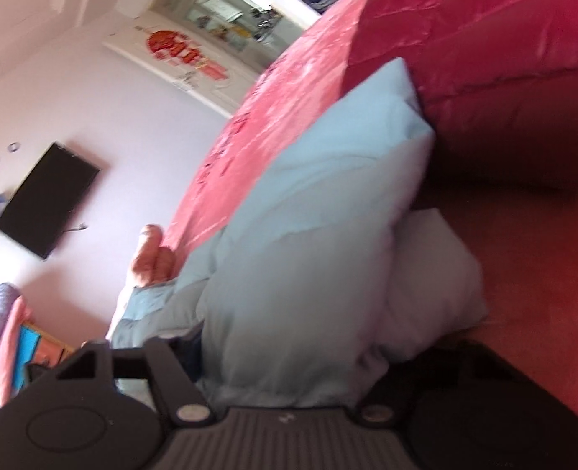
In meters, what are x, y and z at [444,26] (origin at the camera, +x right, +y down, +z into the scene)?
(0.070, -0.095, 0.105)

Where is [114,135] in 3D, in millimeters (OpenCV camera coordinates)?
(-1212, -709, 1881)

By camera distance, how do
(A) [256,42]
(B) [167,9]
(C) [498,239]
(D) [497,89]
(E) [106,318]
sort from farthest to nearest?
(A) [256,42] → (B) [167,9] → (E) [106,318] → (C) [498,239] → (D) [497,89]

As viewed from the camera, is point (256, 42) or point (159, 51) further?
point (256, 42)

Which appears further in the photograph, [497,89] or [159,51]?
[159,51]

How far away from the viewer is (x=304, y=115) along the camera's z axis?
0.372 metres

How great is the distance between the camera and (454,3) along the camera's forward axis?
0.102m

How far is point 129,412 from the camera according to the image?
0.165ft

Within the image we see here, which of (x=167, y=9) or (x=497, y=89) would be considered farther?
(x=167, y=9)

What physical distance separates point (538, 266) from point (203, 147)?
8.011 ft

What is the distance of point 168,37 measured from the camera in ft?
7.628

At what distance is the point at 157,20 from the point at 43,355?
9.522ft

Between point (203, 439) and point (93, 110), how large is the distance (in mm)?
2453

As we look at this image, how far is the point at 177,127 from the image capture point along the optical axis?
2221 mm

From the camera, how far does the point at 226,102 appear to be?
98.52 inches

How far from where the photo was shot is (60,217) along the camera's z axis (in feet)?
4.695

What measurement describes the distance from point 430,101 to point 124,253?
1.900 metres

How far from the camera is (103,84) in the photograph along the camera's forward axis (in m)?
1.925

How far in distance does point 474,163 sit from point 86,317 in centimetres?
182.3

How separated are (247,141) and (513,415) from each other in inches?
23.78

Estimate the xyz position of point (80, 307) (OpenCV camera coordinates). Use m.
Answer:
(-1.138, 0.383, 1.413)

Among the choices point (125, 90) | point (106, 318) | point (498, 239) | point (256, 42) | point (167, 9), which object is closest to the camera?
point (498, 239)

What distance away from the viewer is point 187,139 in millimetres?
2241
